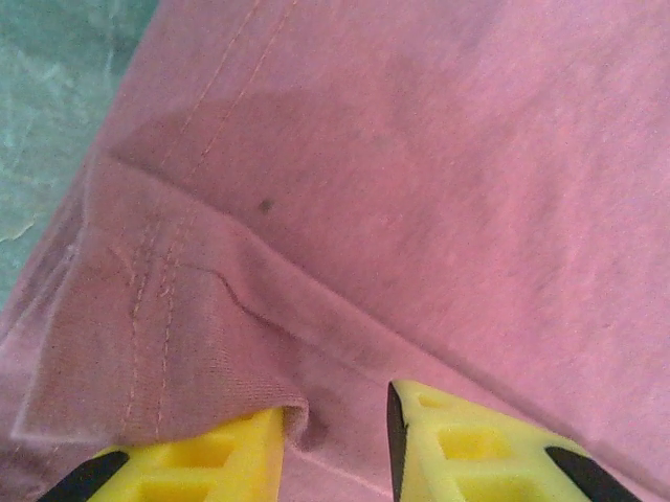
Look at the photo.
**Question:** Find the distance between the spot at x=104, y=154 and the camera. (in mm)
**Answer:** Approx. 87 mm

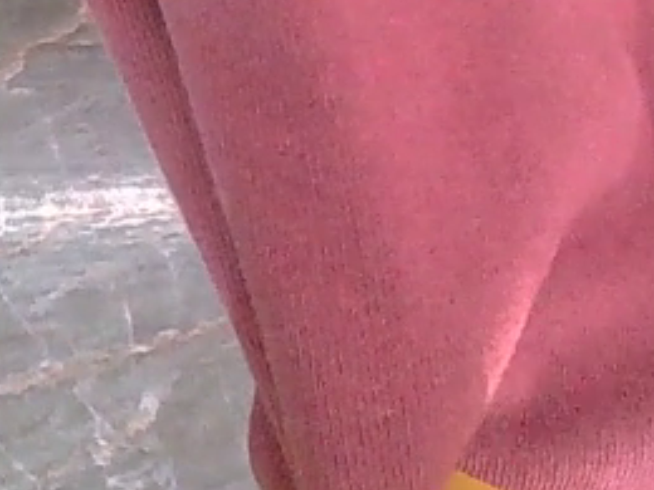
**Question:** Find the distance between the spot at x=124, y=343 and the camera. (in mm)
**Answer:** Approx. 198 mm

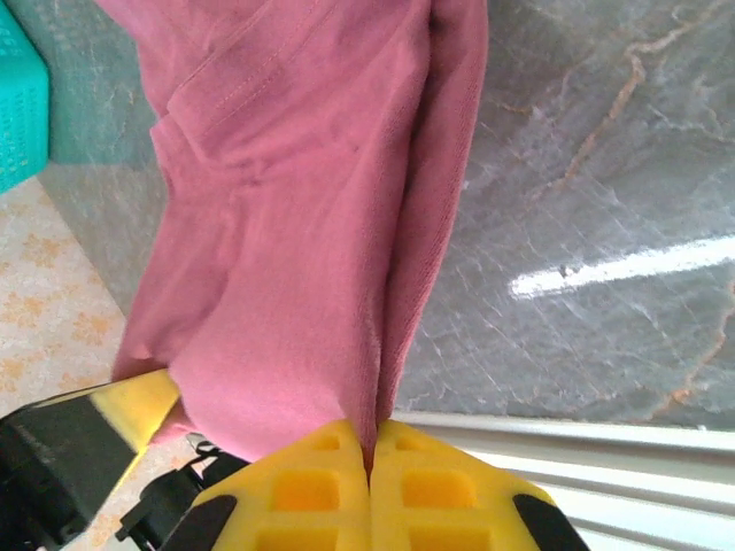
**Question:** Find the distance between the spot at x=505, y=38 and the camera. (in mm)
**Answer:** Approx. 156 mm

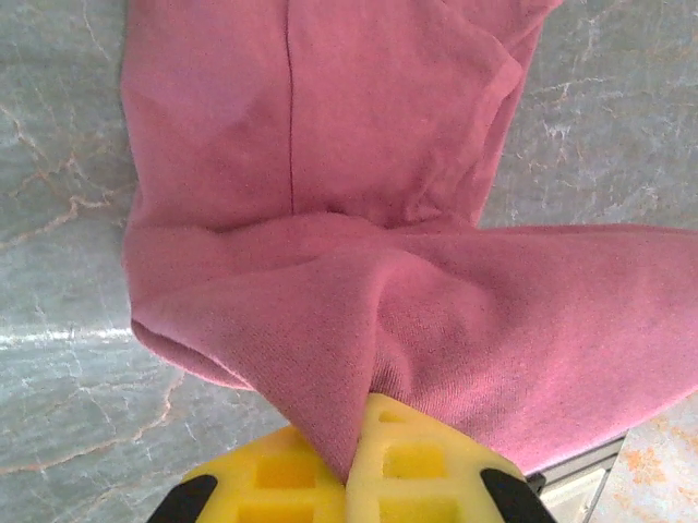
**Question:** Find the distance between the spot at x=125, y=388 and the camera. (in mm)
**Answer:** Approx. 213 mm

